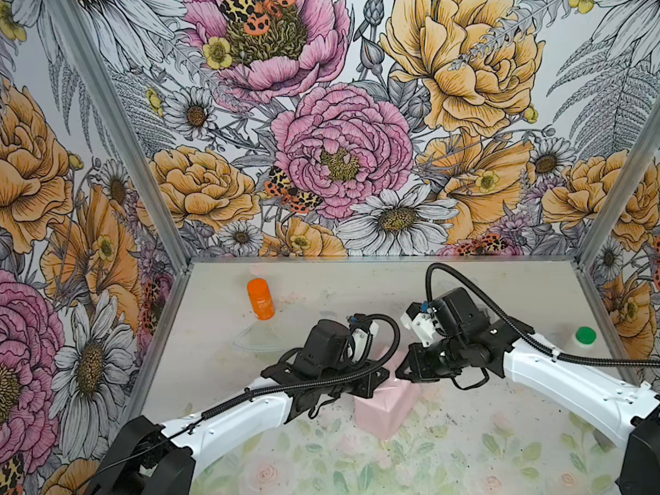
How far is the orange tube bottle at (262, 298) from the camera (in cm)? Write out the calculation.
Physical size: about 11.6 cm
Endpoints: (255, 277), (269, 319)
Size in pixels = sqrt((269 - 255)^2 + (319 - 277)^2) = 44 px
Focal length: about 420 px
Distance from the camera = focal length * physical size / size in pixels = 420 * 11.6 / 44 = 110.7 cm
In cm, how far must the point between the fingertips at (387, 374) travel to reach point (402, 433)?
15.5
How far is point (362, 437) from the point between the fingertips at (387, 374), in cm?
16.1
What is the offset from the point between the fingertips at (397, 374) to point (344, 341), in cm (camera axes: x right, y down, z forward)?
-9.7, -7.8, -14.1
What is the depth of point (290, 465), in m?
0.864
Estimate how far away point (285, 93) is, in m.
0.925
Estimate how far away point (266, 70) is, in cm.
89.0
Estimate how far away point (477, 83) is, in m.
0.911
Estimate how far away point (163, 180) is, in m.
1.080
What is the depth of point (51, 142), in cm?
76.5
